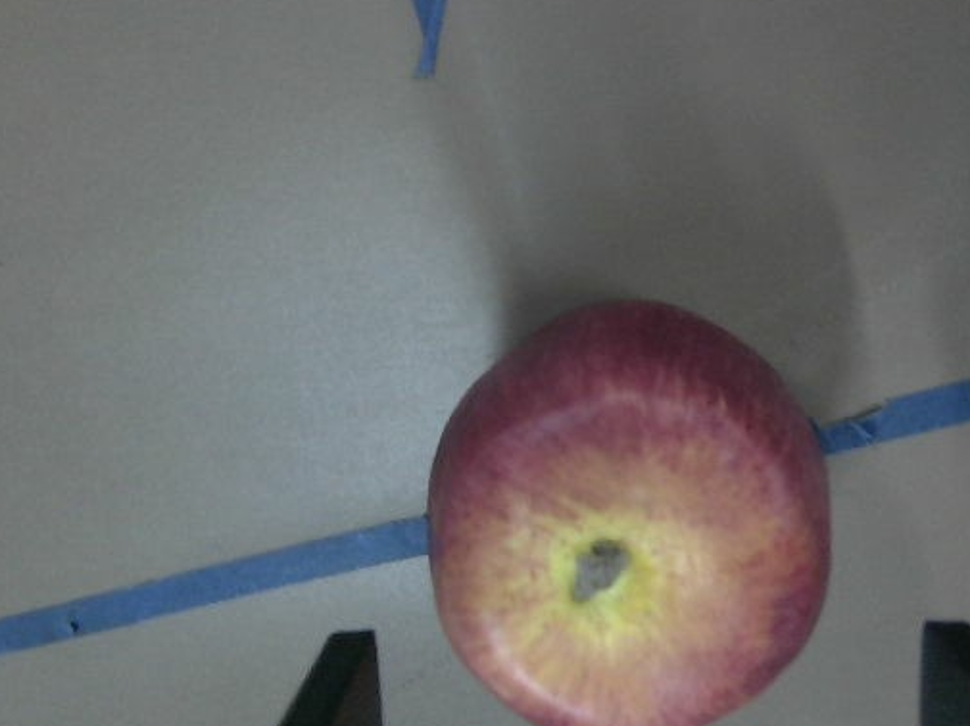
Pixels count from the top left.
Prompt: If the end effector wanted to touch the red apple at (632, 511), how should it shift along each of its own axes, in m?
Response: left: 0.003 / up: 0.029 / back: 0.014

